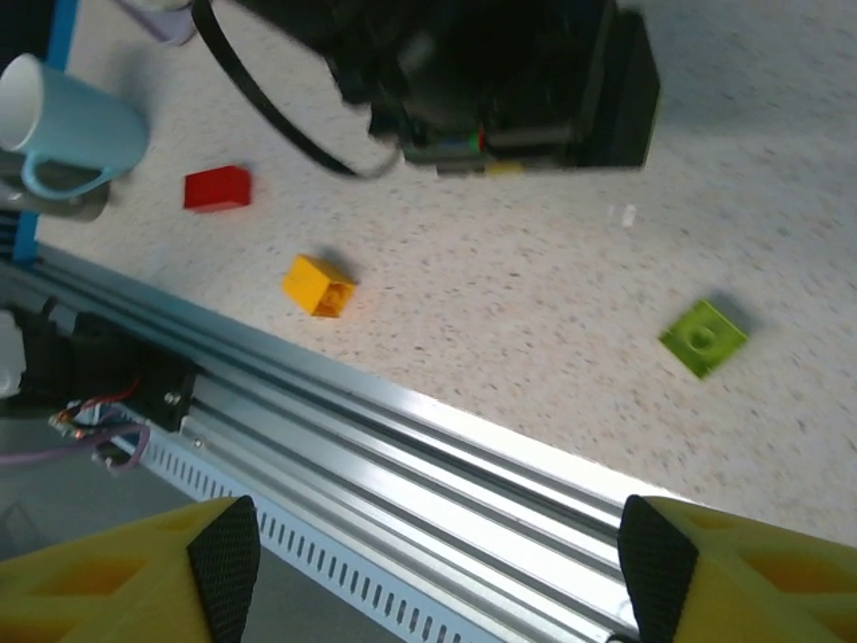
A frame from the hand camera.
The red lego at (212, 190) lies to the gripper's left.
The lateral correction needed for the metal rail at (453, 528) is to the right.
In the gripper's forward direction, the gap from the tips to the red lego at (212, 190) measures 39.0 cm.
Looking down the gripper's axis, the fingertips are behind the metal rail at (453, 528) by 19.1 cm.
